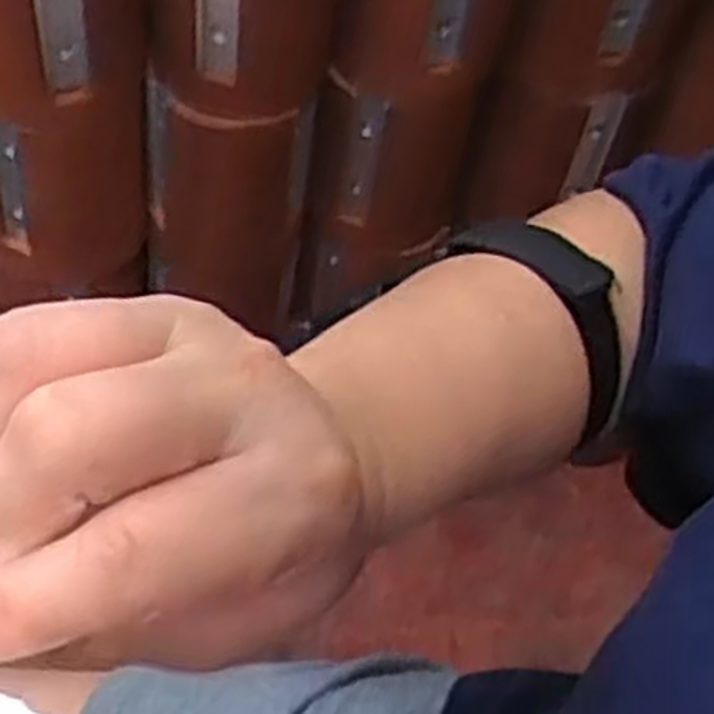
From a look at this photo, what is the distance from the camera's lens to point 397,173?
545mm

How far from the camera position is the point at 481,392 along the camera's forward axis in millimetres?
296

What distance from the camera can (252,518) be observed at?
195 mm

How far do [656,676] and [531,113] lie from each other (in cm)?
31.4

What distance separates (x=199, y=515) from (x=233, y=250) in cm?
39.1

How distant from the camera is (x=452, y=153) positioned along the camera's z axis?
539 mm

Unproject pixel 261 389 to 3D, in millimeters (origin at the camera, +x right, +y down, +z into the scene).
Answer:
(-17, 6, 204)

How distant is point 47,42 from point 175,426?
0.291m

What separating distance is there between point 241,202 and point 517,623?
0.310 metres

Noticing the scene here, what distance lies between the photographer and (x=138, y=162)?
20.37 inches

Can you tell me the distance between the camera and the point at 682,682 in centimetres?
26.0

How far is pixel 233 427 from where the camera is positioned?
200 mm

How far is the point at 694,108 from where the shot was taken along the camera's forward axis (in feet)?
1.732

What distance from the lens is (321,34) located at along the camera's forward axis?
46.6cm

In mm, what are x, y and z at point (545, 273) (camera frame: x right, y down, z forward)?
(54, -25, 336)

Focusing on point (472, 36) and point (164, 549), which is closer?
point (164, 549)

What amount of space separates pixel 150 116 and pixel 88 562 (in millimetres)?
352

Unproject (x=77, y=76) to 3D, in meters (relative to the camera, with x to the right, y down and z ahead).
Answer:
(-0.114, -0.115, 0.452)

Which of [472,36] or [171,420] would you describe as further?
[472,36]

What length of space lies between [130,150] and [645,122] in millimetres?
237
